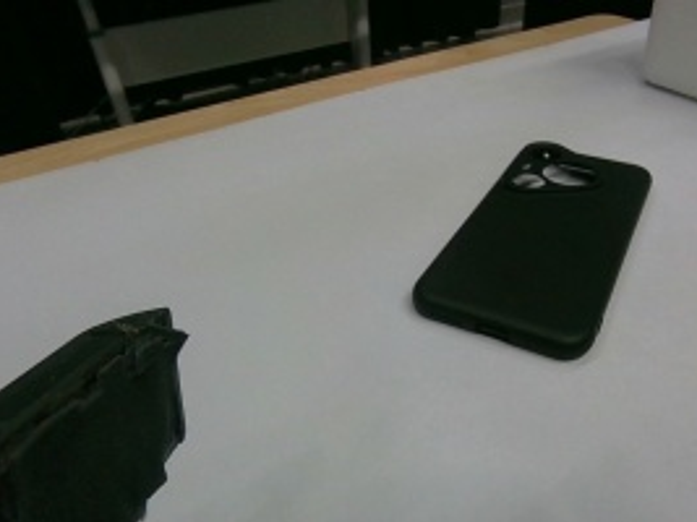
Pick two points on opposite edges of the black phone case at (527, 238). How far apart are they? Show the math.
Physical size ~ 7.4 cm
Opposite edges: (469, 218), (616, 271)
Size in pixels = sqrt((616 - 469)**2 + (271 - 218)**2) = 156 px
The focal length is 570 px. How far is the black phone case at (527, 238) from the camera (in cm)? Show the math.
Distance from the camera = focal length * physical size / size in pixels = 570 * 7.4 / 156 = 27.0 cm
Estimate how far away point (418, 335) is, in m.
0.235
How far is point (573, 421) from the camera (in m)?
0.200
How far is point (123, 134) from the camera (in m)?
0.435
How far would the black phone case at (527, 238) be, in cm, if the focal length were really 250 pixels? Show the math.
Distance from the camera = focal length * physical size / size in pixels = 250 * 7.4 / 156 = 11.9 cm
